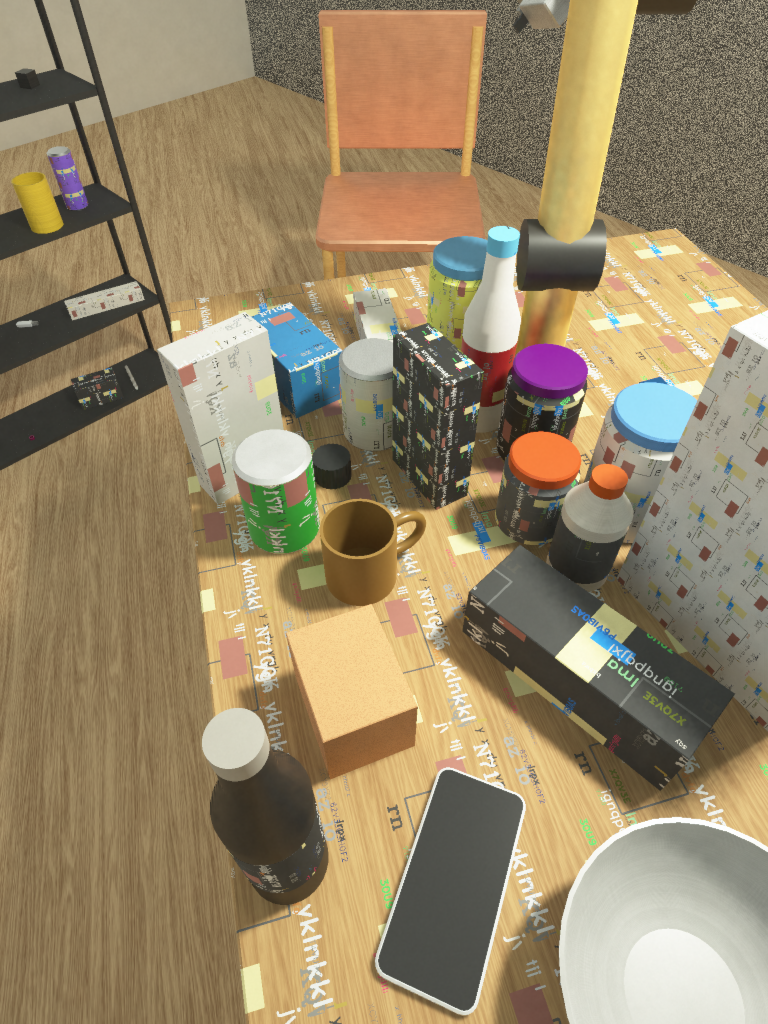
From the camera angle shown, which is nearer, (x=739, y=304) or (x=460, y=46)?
(x=739, y=304)

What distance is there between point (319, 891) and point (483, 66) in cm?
319.9

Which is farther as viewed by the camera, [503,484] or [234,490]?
[234,490]

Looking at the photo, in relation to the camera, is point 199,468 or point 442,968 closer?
point 442,968

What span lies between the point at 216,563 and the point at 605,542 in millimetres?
376

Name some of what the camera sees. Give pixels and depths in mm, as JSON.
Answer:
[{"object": "cap", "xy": [332, 466], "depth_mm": 720}, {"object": "can", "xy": [367, 393], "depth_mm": 707}]

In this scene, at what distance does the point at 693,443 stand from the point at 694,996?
1.238 feet

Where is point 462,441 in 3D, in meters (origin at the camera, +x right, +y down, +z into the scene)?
(0.077, -0.070, 0.658)

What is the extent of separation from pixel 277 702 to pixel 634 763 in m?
0.297

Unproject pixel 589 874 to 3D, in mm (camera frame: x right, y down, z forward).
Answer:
(135, 238, 438)

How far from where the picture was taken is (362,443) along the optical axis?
765 millimetres

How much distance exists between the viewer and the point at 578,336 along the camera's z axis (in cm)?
92.2

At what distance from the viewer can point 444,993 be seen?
1.432ft

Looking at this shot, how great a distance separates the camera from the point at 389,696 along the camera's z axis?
19.57 inches

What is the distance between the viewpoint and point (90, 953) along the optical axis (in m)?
1.096

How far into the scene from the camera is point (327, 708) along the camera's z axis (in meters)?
0.491

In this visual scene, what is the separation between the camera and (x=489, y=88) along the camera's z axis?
2.839 meters

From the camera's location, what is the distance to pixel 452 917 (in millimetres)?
464
